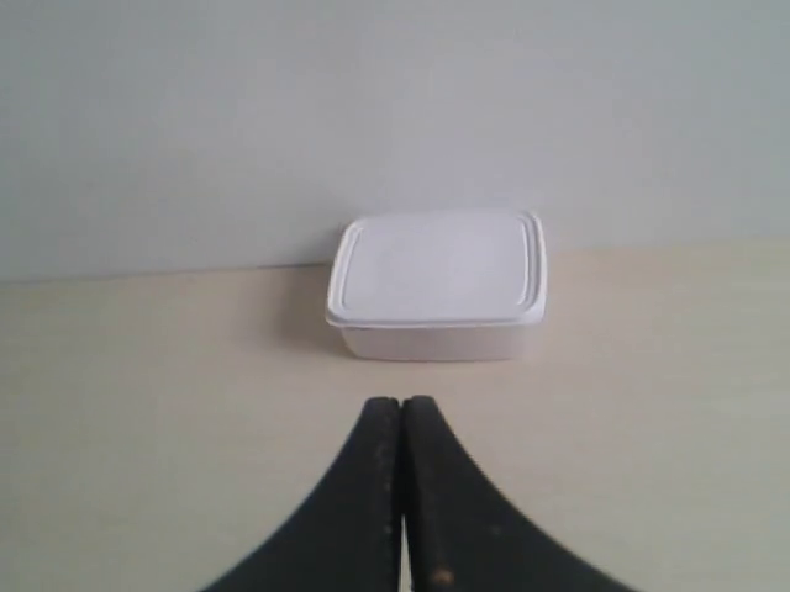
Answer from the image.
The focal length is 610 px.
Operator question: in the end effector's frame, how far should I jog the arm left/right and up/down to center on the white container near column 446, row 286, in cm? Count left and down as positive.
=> [-4.4, 10.6]
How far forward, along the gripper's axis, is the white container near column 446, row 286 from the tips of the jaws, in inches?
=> 13.6
